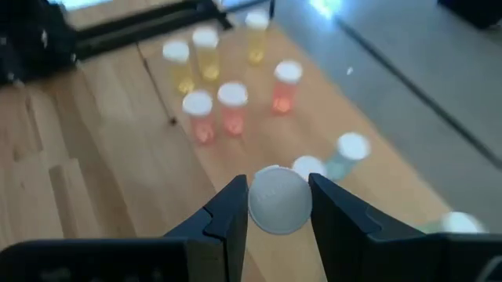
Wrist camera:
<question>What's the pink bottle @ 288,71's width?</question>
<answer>2.3 centimeters</answer>
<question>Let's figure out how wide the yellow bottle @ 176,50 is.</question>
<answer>2.2 centimeters</answer>
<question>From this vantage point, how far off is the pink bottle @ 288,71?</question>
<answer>25.6 centimeters</answer>
